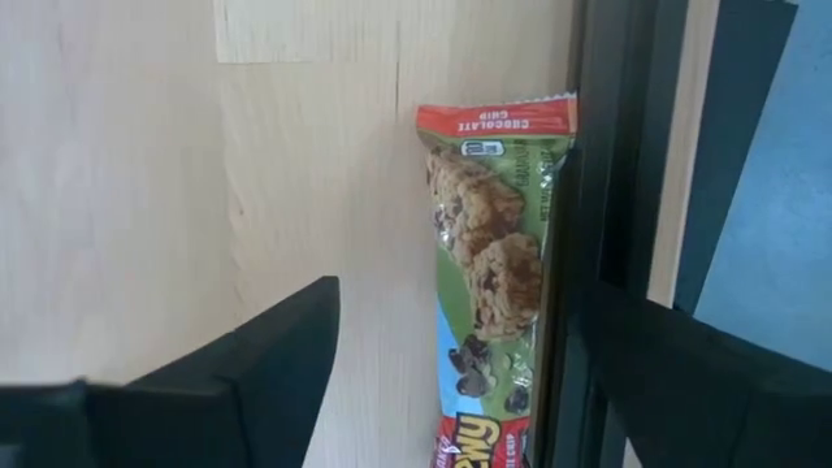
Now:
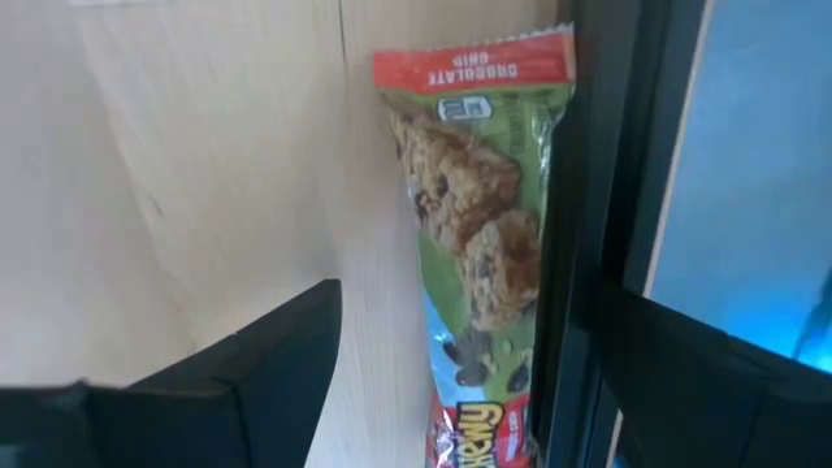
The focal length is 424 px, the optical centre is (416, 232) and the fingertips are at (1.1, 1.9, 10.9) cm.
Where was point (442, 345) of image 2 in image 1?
[447, 352]
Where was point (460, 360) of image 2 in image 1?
[462, 368]
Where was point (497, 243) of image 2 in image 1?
[501, 260]
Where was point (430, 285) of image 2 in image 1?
[442, 294]
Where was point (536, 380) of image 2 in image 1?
[541, 410]
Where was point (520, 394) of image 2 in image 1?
[519, 416]
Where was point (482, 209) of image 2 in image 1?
[490, 229]
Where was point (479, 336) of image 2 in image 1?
[479, 345]
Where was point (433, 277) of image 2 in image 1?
[445, 287]
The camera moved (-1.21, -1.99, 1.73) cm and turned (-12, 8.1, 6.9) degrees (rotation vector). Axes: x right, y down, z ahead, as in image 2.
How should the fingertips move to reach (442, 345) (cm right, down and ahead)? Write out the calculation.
In image 1: (447, 352)
Lens distortion: small
Corrected for the turn = (447, 352) rotated by (12, -8.1, -6.9) degrees = (395, 259)
Parallax in y = 259 - 345 = -86 px
Pixels from centre = 259 - 232 = 27 px
Depth = (focal length * move down - pixels from centre * move ahead) / parallax = (424 * (-1.99) - 27 * 1.73) / (-86) = (-843.76 - 46.71) / (-86) = -890.47 / (-86) = 10.4 cm
Right of the camera = (x - centre x) * depth / focal length = (442 - 416) * 10.4 / 424 = 0.6 cm
Down from the camera = (y - centre y) * depth / focal length = (345 - 232) * 10.4 / 424 = 2.8 cm
Offset = (right, down, depth) - fingertips = (0.6, 2.8, 10.4) - (1.1, 1.9, 10.9) = (-0.5, 0.9, -0.5) cm
If I closed now, would that point be between the fingertips? yes
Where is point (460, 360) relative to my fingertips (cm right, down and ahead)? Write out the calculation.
In image 1: (462, 368)
Lens distortion: small
Corrected for the turn = (462, 368) rotated by (12, -8.1, -6.9) degrees = (411, 272)
Parallax in y = 272 - 360 = -88 px
Pixels from centre = 272 - 232 = 40 px
Depth = (focal length * move down - pixels from centre * move ahead) / parallax = (424 * (-1.99) - 40 * 1.73) / (-88) = (-843.76 - 69.2) / (-88) = -912.96 / (-88) = 10.4 cm
Right of the camera = (x - centre x) * depth / focal length = (460 - 416) * 10.4 / 424 = 1.1 cm
Down from the camera = (y - centre y) * depth / focal length = (360 - 232) * 10.4 / 424 = 3.1 cm
Offset = (right, down, depth) - fingertips = (1.1, 3.1, 10.4) - (1.1, 1.9, 10.9) = (0.0, 1.2, -0.5) cm
If I closed now, would that point be between the fingertips? maybe
